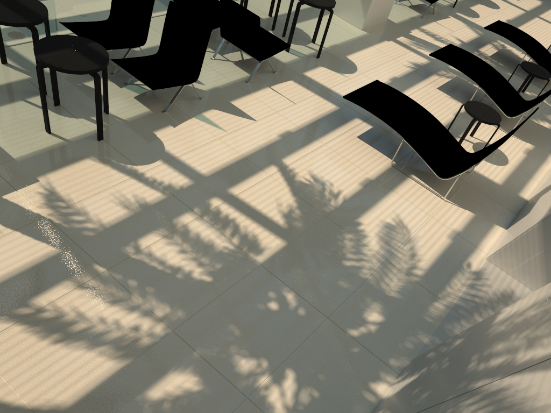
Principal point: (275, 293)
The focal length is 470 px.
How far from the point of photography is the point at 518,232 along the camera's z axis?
514 centimetres

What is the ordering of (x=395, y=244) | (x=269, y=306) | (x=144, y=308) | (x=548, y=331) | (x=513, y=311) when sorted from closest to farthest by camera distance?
(x=548, y=331), (x=513, y=311), (x=144, y=308), (x=269, y=306), (x=395, y=244)

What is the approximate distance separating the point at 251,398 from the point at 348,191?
9.82ft

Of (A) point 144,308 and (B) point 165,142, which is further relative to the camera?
(B) point 165,142

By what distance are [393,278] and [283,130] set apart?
2539 mm

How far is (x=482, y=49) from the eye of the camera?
9.73 metres

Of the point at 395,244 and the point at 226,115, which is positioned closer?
the point at 395,244

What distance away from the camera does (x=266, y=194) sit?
5.17 metres

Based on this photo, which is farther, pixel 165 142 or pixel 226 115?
pixel 226 115

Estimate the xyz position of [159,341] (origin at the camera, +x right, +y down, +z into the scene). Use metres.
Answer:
(-0.92, 0.38, 3.74)

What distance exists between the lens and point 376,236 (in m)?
5.18

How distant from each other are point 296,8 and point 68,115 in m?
3.91

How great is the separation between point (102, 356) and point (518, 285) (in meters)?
4.41

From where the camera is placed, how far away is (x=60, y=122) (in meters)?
5.08

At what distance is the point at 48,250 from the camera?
158 inches

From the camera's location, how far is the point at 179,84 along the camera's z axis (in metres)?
5.57

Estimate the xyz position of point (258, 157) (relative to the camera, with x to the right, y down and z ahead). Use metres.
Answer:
(-0.21, -1.62, 5.55)

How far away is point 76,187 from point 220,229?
1433 millimetres

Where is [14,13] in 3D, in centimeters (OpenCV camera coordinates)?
(-265, -285, 475)

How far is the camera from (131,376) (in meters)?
3.49

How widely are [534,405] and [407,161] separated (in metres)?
4.92

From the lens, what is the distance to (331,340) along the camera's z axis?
4141 millimetres

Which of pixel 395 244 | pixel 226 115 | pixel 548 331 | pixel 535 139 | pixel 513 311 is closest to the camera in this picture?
pixel 548 331
